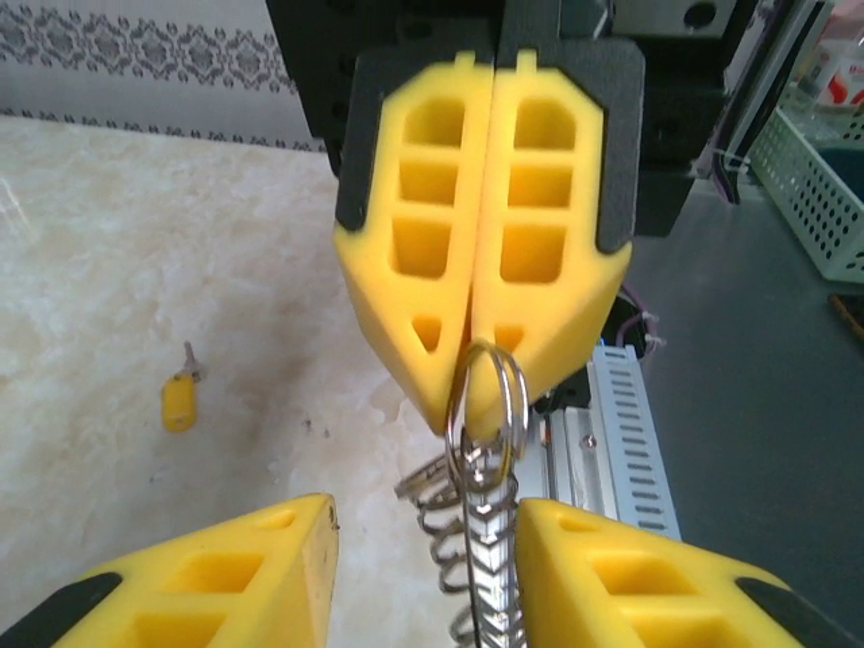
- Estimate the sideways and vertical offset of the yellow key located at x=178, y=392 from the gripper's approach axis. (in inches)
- 7.2 in left, then 5.5 in down
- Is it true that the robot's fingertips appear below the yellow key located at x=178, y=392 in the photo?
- Yes
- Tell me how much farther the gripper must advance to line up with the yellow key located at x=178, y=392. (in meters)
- About 0.258 m
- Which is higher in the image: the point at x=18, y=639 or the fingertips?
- The fingertips
